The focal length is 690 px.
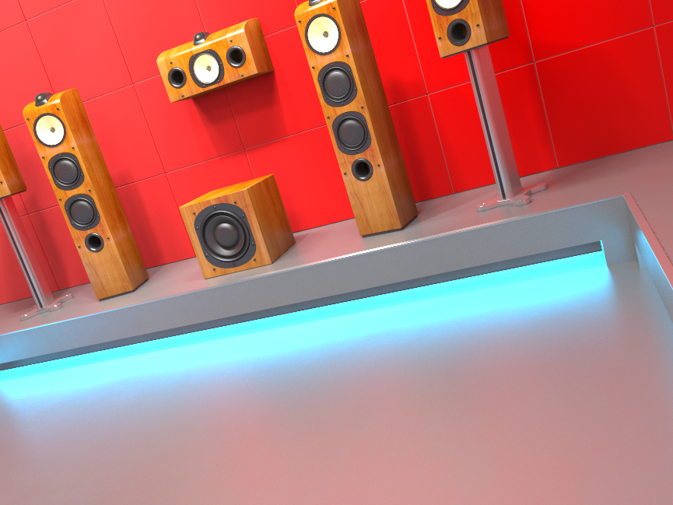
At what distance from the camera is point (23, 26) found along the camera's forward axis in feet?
12.4

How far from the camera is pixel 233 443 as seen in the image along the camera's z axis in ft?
6.73

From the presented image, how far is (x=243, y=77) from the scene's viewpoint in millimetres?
3305

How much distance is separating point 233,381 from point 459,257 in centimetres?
99

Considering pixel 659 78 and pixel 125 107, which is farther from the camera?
pixel 125 107

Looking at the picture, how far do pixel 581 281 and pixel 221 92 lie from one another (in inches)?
81.5

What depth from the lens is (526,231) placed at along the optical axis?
8.56 ft

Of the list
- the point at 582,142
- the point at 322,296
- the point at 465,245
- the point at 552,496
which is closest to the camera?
the point at 552,496

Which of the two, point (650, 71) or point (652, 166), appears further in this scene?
point (650, 71)

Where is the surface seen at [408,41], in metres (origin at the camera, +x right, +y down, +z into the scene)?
(0.34, -0.99, 3.28)

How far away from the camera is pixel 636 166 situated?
2.83 meters

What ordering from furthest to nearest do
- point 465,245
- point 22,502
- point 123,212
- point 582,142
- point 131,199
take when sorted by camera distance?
1. point 131,199
2. point 123,212
3. point 582,142
4. point 465,245
5. point 22,502

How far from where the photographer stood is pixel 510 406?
1.79 meters

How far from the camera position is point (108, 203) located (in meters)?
3.46

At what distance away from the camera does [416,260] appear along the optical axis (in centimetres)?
276

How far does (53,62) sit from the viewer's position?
380 centimetres

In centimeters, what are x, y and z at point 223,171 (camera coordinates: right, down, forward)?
(-61, -44, 373)

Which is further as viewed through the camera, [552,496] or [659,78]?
[659,78]

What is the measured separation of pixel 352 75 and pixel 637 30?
4.15ft

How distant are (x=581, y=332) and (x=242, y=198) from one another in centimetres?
159

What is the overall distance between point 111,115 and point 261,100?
2.93 ft

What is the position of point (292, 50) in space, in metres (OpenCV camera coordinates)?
(-0.22, -1.00, 3.44)

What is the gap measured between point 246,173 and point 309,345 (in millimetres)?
1327
